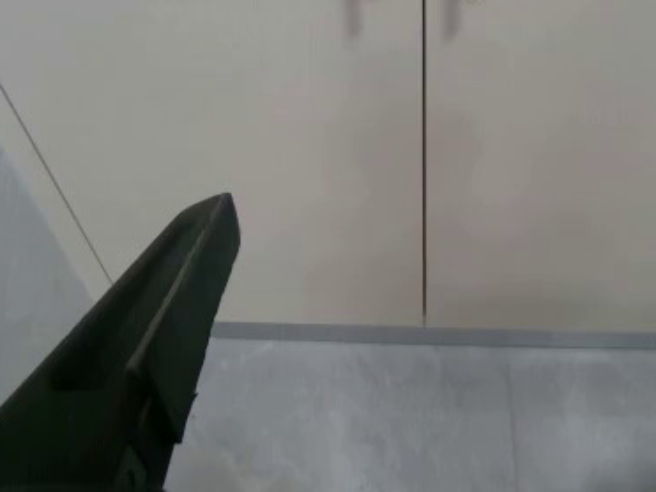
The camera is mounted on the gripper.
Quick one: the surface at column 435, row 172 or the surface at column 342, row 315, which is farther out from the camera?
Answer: Of the surface at column 342, row 315 and the surface at column 435, row 172, the more distant from the viewpoint is the surface at column 342, row 315.
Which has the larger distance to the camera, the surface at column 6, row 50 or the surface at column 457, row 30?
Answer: Of the two, the surface at column 6, row 50 and the surface at column 457, row 30, the farther is the surface at column 6, row 50.
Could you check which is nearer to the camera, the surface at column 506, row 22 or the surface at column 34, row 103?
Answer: Of the surface at column 506, row 22 and the surface at column 34, row 103, nearest the camera position is the surface at column 506, row 22.
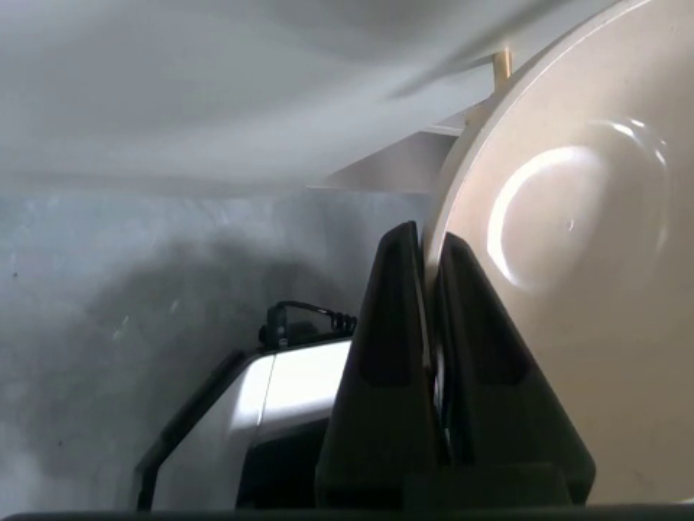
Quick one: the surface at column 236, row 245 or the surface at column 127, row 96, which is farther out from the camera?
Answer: Of the surface at column 127, row 96 and the surface at column 236, row 245, the more distant from the viewpoint is the surface at column 236, row 245.
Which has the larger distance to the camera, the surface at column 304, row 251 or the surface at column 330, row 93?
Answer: Of the two, the surface at column 304, row 251 and the surface at column 330, row 93, the farther is the surface at column 304, row 251.
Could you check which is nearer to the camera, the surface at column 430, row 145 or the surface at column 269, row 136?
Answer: Of the surface at column 430, row 145 and the surface at column 269, row 136, nearest the camera position is the surface at column 269, row 136.
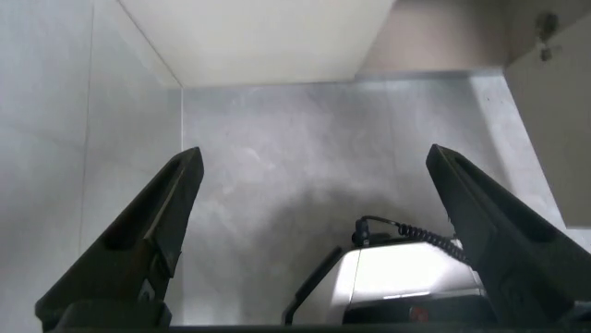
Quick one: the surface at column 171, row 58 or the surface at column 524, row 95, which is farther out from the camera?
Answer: Of the surface at column 524, row 95 and the surface at column 171, row 58, the more distant from the viewpoint is the surface at column 524, row 95.
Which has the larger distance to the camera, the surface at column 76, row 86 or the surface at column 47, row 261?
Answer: Of the two, the surface at column 76, row 86 and the surface at column 47, row 261, the farther is the surface at column 76, row 86.
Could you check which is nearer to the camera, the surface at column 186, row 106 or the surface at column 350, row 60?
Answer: Of the surface at column 186, row 106 and the surface at column 350, row 60, nearest the camera position is the surface at column 350, row 60.
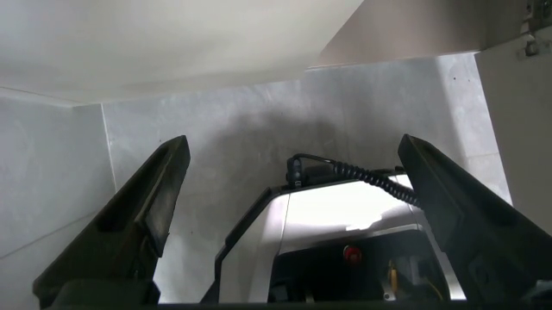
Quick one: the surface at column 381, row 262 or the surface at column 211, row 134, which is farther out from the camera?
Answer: Of the surface at column 211, row 134 and the surface at column 381, row 262, the more distant from the viewpoint is the surface at column 211, row 134.
